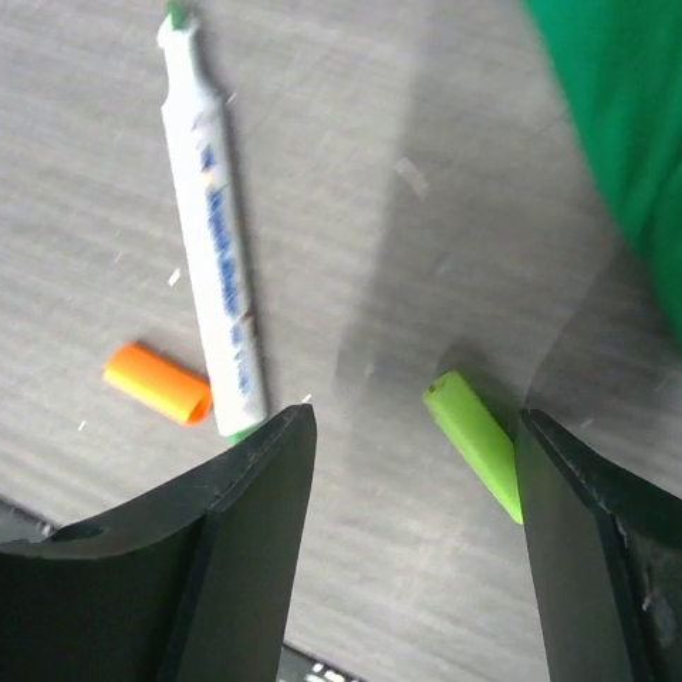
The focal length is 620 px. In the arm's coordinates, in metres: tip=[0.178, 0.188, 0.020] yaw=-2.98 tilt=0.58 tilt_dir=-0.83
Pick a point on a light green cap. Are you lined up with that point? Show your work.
Light green cap: at (475, 434)
Where the gripper would land: (426, 402)
Gap right in the image ≈ 0.015 m
Gap up in the image ≈ -0.003 m
Image right, in the arm's axes = (cos(yaw), sin(yaw)) = (cos(-2.98), sin(-2.98)) = (-0.987, -0.161)
Image up, in the arm's axes = (-sin(yaw), cos(yaw)) = (0.161, -0.987)
Move = gap right · image right + gap up · image up = 0.015 · (-0.987, -0.161) + (-0.003) · (0.161, -0.987) = (-0.015, 0.001) m
New position = tip + move = (0.178, 0.188) + (-0.015, 0.001) = (0.163, 0.189) m
Distance to move = √((-0.015)² + 0.001²) = 0.015 m
Lined up (within 0.02 m)? 0.015 < 0.02, so yes
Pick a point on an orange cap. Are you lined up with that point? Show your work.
Orange cap: at (158, 384)
Where the gripper would land: (426, 402)
Gap right in the image ≈ -0.079 m
Gap up in the image ≈ -0.004 m
Image right, in the arm's axes = (cos(yaw), sin(yaw)) = (cos(-2.98), sin(-2.98)) = (-0.987, -0.161)
Image up, in the arm's axes = (-sin(yaw), cos(yaw)) = (0.161, -0.987)
Move = gap right · image right + gap up · image up = -0.079 · (-0.987, -0.161) + (-0.004) · (0.161, -0.987) = (0.077, 0.017) m
New position = tip + move = (0.178, 0.188) + (0.077, 0.017) = (0.255, 0.205) m
Distance to move = √(0.077² + 0.017²) = 0.079 m
Lined up (within 0.02 m)? 0.079 ≥ 0.02, so no
